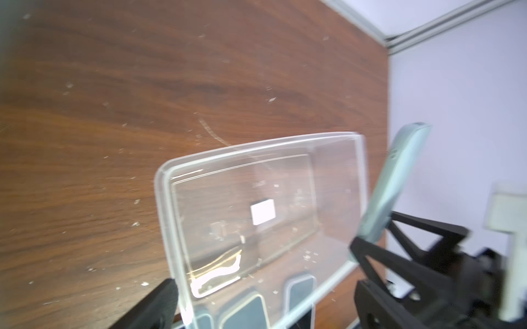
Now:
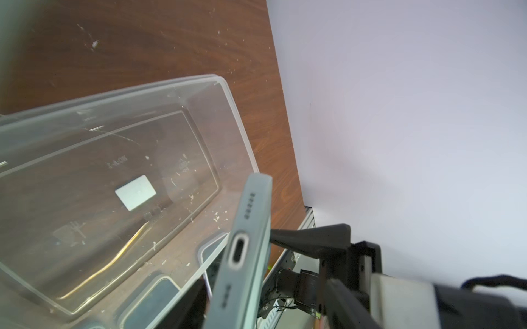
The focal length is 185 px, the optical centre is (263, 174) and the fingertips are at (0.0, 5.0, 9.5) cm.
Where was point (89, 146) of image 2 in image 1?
[247, 168]
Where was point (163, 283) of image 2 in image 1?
[256, 301]
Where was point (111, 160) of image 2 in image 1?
[255, 181]
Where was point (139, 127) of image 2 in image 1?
[278, 161]
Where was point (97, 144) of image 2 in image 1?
[251, 168]
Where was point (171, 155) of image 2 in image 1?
[291, 188]
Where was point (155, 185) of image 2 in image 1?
[275, 210]
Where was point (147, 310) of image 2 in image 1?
[241, 320]
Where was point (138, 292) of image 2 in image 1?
[238, 299]
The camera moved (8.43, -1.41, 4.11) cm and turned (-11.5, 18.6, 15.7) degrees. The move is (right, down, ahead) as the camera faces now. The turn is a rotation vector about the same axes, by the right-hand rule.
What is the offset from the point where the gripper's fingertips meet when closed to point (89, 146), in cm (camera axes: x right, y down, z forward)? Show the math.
Match in image 1: (247, 168)
Lens distortion: small
Corrected for the turn = (247, 168) rotated by (11.5, -18.6, -15.7) degrees = (175, 142)
Shift in x = 175 - 89 = 86 px
Pixels from centre = 175 - 263 = -88 px
Depth = (focal length * move right - pixels from centre * move ahead) / shift = (185 * 8.43 - (-88) * 4.11) / 86 = (1559.55 - (-361.68)) / 86 = 1921.23 / 86 = 22.3 cm
Right of the camera = (x - centre x) * depth / focal length = (89 - 263) * 22.3 / 185 = -21.0 cm
Down from the camera = (y - centre y) * depth / focal length = (146 - 174) * 22.3 / 185 = -3.4 cm
From the fingertips = (right, down, depth) - fingertips = (-21.0, -3.4, 22.3) - (0.0, 5.0, 9.5) = (-21.0, -8.4, 12.8) cm
Is that point where the fingertips would close? no
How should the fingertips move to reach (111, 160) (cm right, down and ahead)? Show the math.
Match in image 1: (255, 181)
Lens distortion: small
Corrected for the turn = (255, 181) rotated by (11.5, -18.6, -15.7) degrees = (189, 154)
Shift in x = 189 - 111 = 78 px
Pixels from centre = 189 - 263 = -74 px
Depth = (focal length * move right - pixels from centre * move ahead) / shift = (185 * 8.43 - (-74) * 4.11) / 78 = (1559.55 - (-304.14)) / 78 = 1863.69 / 78 = 23.9 cm
Right of the camera = (x - centre x) * depth / focal length = (111 - 263) * 23.9 / 185 = -19.6 cm
Down from the camera = (y - centre y) * depth / focal length = (160 - 174) * 23.9 / 185 = -1.8 cm
From the fingertips = (right, down, depth) - fingertips = (-19.6, -1.8, 23.9) - (0.0, 5.0, 9.5) = (-19.6, -6.8, 14.4) cm
Is that point where the fingertips would close? no
